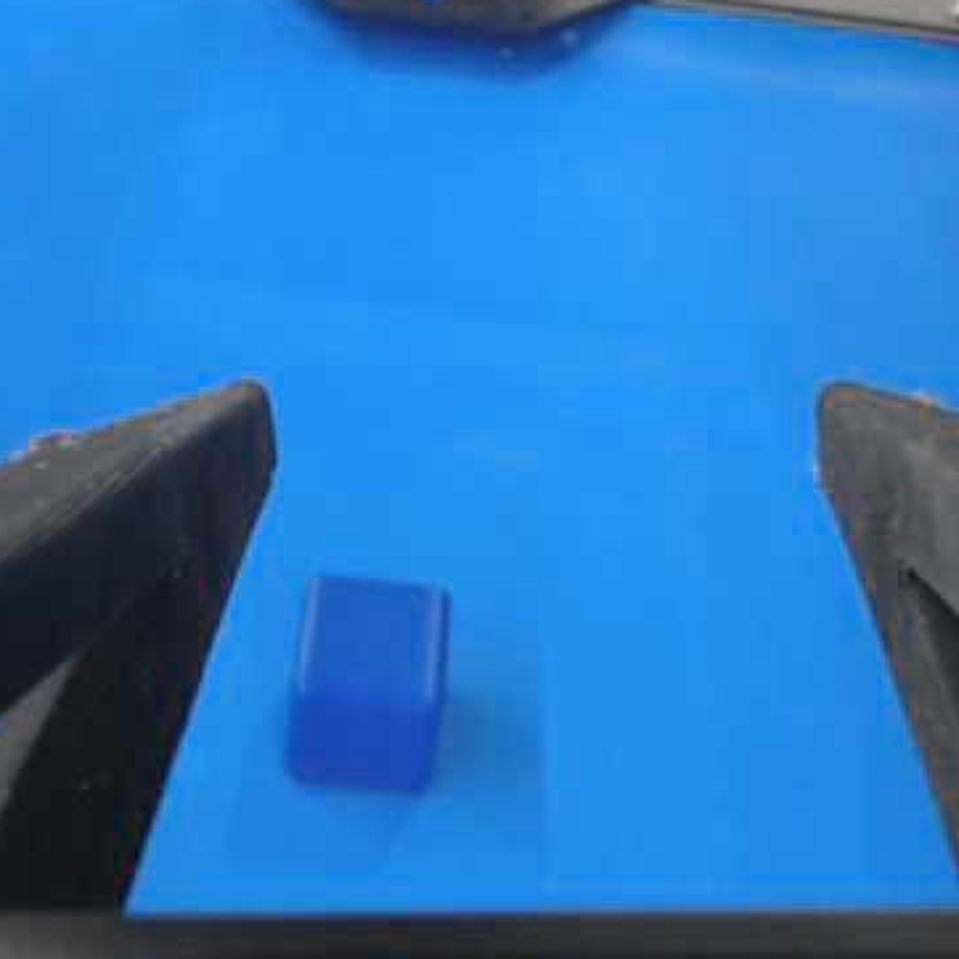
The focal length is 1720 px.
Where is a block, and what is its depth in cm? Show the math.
Location: (369, 676)
Opposite edges: (358, 788), (381, 580)
Size in pixels = √((381 − 358)² + (788 − 580)²) = 209 px
Actual size ≈ 5.4 cm
Depth = focal length × actual size ÷ size in pixels = 1720 × 5.4 ÷ 209 = 44.4 cm
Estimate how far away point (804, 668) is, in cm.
50.9
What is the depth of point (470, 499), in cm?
53.9
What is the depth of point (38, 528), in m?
0.103
